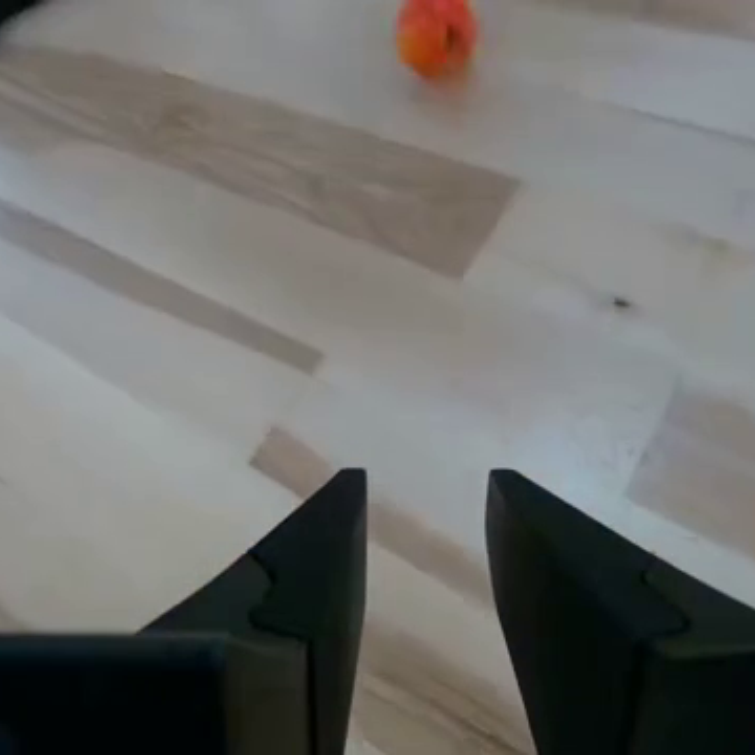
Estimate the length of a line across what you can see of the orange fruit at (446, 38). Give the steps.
True span ≈ 3.1 cm
Opposite edges: (397, 38), (475, 38)
Apparent span = 475 − 397 = 78 px
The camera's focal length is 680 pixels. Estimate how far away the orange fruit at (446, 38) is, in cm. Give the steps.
Distance = focal length × true span ÷ apparent span = 680 × 3.1 ÷ 78 = 27.0 cm
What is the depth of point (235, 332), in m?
0.234
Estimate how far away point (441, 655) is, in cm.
17.3
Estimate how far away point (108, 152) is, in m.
0.294
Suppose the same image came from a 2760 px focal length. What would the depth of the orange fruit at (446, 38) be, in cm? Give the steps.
Distance = focal length × true span ÷ apparent span = 2760 × 3.1 ÷ 78 = 109.7 cm
